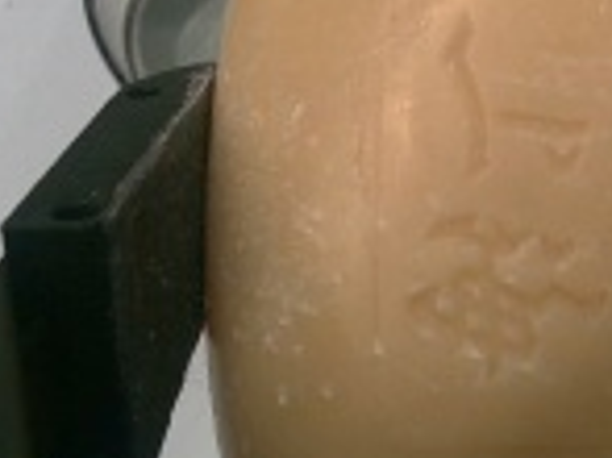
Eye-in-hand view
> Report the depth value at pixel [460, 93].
It's about 0.075 m away.
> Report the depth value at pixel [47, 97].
It's about 0.236 m away.
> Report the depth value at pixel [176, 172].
It's about 0.086 m away.
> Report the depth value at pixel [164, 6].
It's about 0.187 m away.
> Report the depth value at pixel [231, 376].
It's about 0.085 m away.
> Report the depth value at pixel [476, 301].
It's about 0.074 m away.
